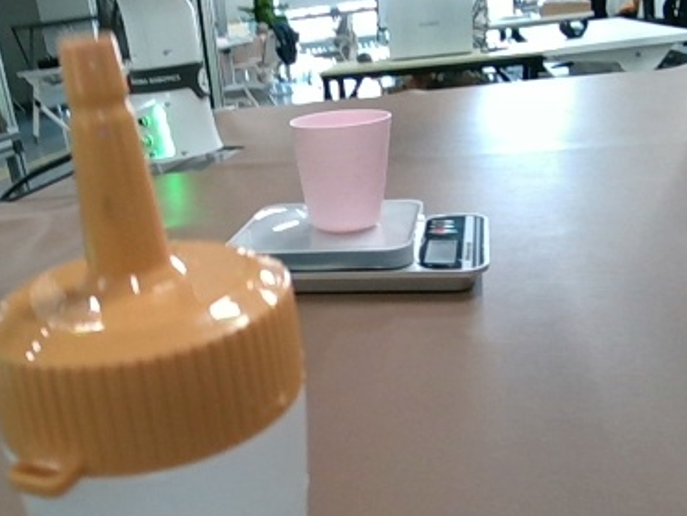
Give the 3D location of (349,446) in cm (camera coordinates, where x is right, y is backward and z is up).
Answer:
(0.3, -34.7, -9.2)

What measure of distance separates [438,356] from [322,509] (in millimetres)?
156

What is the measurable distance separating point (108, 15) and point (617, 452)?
3.593 ft

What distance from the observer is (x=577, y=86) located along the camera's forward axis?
1.553 metres

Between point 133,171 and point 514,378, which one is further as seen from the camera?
point 514,378

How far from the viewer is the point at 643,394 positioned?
0.379m

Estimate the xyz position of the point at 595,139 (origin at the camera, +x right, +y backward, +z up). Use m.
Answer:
(0.333, -1.013, 0.156)

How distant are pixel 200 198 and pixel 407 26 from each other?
6.846ft

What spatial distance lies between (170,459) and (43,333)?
0.083ft

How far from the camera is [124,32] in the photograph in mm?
1076

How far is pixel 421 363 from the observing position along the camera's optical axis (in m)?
0.428

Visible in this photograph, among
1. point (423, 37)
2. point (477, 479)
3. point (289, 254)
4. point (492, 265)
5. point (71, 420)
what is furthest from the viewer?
point (423, 37)

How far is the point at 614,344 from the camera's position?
43.4 cm

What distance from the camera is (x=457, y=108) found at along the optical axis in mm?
1430

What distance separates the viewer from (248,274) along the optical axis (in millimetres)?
113

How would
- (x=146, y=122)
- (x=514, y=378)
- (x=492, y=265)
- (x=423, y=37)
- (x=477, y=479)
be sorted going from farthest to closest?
(x=423, y=37) > (x=146, y=122) > (x=492, y=265) > (x=514, y=378) > (x=477, y=479)

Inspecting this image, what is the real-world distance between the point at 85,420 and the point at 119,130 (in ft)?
0.142

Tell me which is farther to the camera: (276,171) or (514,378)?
(276,171)

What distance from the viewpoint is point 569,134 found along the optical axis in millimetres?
1073

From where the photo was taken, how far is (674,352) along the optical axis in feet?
1.382

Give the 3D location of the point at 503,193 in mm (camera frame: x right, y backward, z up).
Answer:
(166, -788, 67)

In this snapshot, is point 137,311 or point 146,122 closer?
point 137,311

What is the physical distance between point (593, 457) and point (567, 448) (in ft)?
0.041
